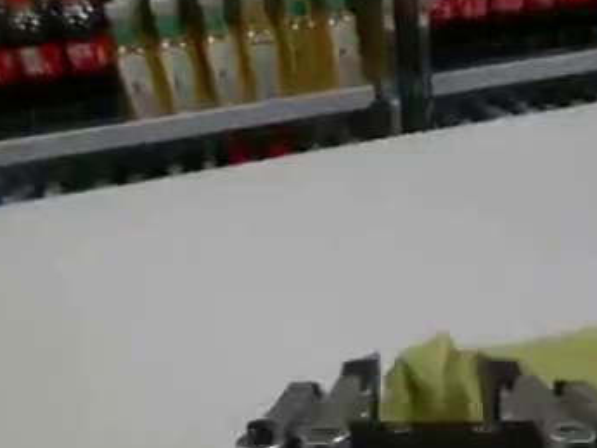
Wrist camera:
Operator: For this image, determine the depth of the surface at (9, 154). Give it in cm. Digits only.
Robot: 106.0
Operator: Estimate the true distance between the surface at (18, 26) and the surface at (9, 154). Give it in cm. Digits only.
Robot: 21.1
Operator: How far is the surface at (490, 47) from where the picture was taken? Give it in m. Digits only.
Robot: 1.094
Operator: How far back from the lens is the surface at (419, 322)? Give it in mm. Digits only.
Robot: 306
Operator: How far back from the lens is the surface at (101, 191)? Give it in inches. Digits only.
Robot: 22.4
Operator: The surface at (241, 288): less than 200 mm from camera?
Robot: No.
